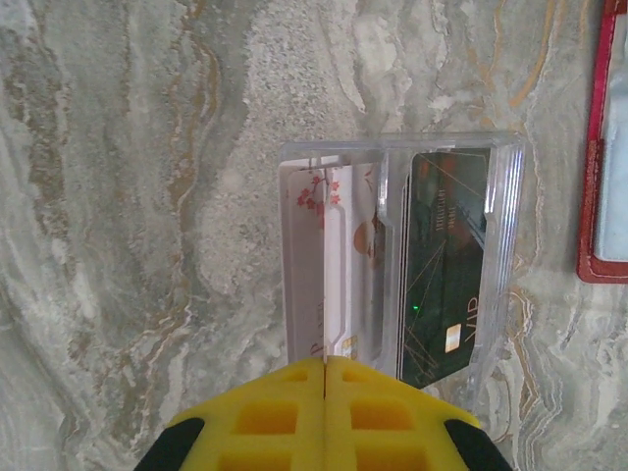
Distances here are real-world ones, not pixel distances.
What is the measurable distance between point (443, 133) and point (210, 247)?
132 mm

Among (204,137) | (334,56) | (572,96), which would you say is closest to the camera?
(572,96)

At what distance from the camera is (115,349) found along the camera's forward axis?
25.3 cm

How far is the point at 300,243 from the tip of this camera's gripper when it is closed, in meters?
0.047

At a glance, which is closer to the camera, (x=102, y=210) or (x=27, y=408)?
(x=102, y=210)

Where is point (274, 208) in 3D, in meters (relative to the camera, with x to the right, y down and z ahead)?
(-0.022, -0.014, 0.195)

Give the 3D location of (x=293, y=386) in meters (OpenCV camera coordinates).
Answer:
(-0.005, 0.029, 0.075)

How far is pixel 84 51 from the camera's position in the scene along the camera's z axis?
20.1cm

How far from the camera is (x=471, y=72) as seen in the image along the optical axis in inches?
6.09

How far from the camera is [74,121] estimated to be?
214 mm

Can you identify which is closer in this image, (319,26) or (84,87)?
(319,26)

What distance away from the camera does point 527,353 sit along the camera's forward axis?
0.586 ft

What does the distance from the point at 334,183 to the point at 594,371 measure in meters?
0.149

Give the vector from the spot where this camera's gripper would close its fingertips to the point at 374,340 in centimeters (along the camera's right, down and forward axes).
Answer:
(2.3, 1.0, 7.3)

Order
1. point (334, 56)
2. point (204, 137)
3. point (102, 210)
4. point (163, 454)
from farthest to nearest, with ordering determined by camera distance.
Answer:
point (102, 210)
point (204, 137)
point (334, 56)
point (163, 454)

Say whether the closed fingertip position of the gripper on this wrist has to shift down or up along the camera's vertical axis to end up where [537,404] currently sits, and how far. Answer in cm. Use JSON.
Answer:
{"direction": "down", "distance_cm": 4.6}

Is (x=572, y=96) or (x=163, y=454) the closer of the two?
(x=163, y=454)

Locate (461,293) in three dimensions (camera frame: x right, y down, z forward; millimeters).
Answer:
(56, 23, 151)

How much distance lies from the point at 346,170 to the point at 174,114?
0.365 ft

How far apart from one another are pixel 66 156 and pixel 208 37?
0.374 ft

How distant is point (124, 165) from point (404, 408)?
0.203 m

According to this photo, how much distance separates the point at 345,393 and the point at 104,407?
0.271m

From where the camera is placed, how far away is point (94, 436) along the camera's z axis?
28.3 centimetres

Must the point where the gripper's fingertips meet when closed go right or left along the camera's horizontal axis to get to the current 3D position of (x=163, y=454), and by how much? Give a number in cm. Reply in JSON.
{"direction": "left", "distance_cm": 2.3}

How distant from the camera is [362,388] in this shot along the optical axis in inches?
2.92

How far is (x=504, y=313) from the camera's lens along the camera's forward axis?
177 millimetres

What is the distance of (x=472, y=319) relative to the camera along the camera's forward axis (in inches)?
6.29
